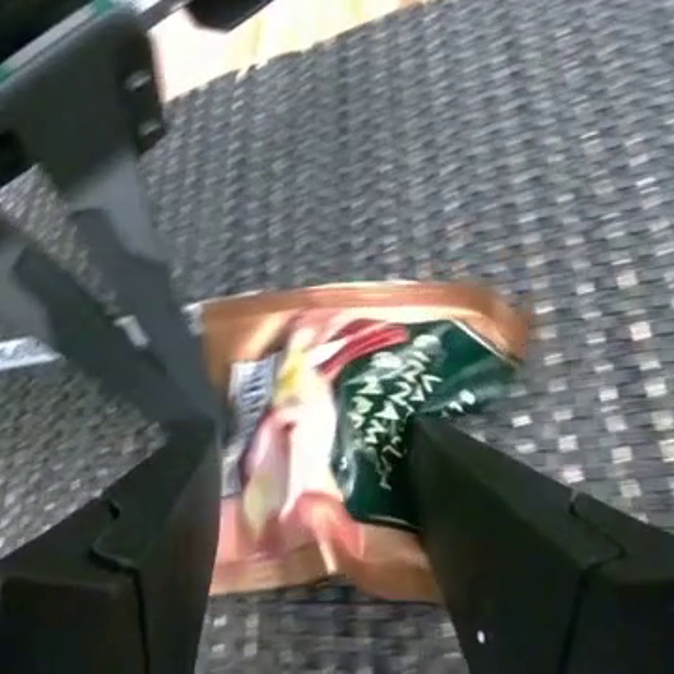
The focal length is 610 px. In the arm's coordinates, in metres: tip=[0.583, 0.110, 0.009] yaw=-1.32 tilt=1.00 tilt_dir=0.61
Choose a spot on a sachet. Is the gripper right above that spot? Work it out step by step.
Sachet: pixel (351, 422)
Going straight down, the gripper lands at: (335, 447)
Offset right in the picture ~ 0.002 m
Offset up in the picture ~ 0.005 m
Picture right, in the arm's axes = (cos(yaw), sin(yaw)) = (cos(-1.32), sin(-1.32)) = (0.248, -0.969)
Picture up, in the arm's axes = (-sin(yaw), cos(yaw)) = (0.969, 0.248)
Move = offset right * picture right + offset up * picture up = 0.002 * (0.248, -0.969) + 0.005 * (0.969, 0.248) = (0.005, -0.001) m
Target = tip + move = (0.583, 0.110) + (0.005, -0.001) = (0.588, 0.109) m
Distance to move = sqrt(0.005**2 + (-0.001)**2) = 0.005 m
Lined up (within 0.02 m)? 0.005 < 0.02, so yes
